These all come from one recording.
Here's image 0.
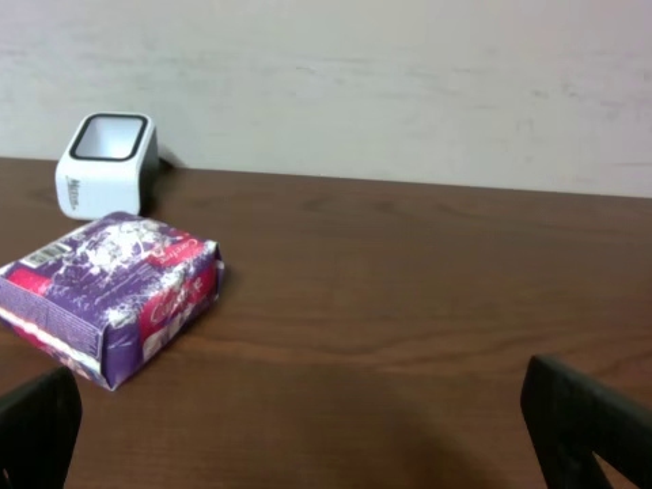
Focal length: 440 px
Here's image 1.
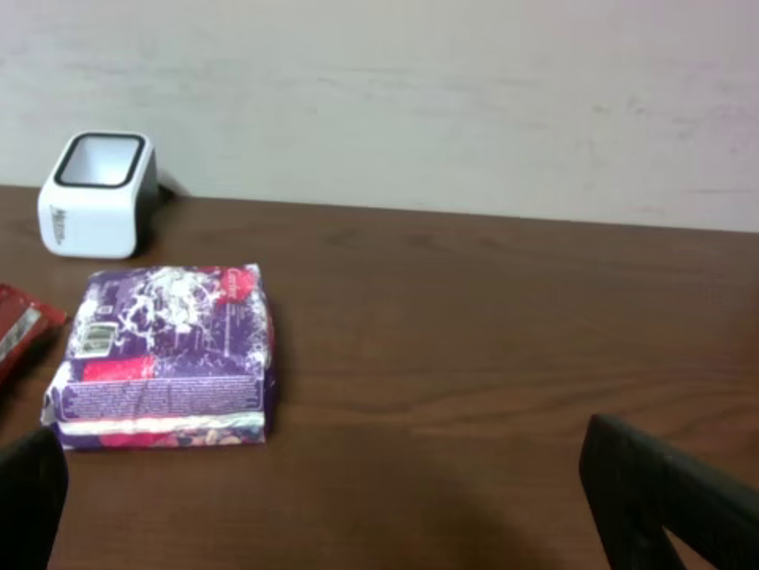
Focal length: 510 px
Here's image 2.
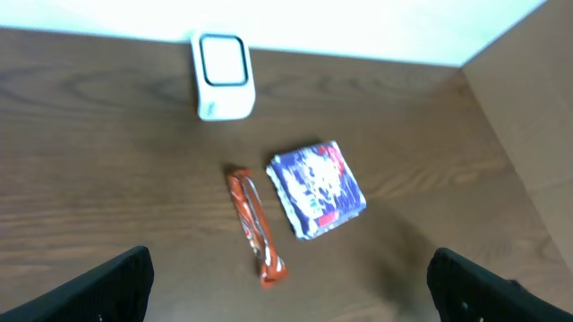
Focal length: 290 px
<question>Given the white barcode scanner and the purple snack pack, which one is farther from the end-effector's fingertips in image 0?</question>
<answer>white barcode scanner</answer>
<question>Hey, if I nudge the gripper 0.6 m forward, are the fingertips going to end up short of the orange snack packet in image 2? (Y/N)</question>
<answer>N</answer>
